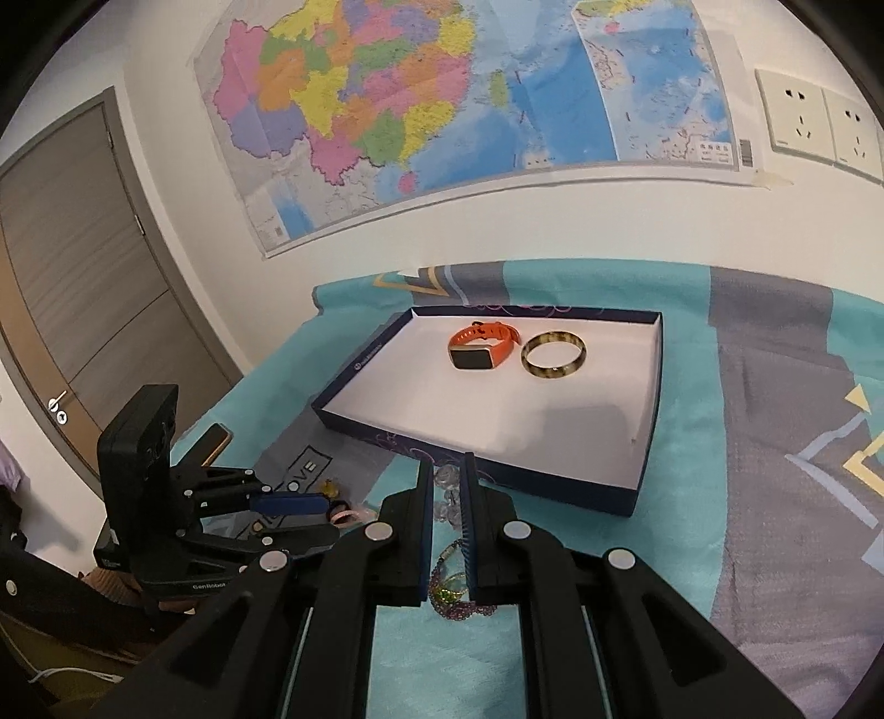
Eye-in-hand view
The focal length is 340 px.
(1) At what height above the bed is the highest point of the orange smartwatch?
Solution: Around 2.6 cm.
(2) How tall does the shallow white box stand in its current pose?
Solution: Around 3.1 cm.
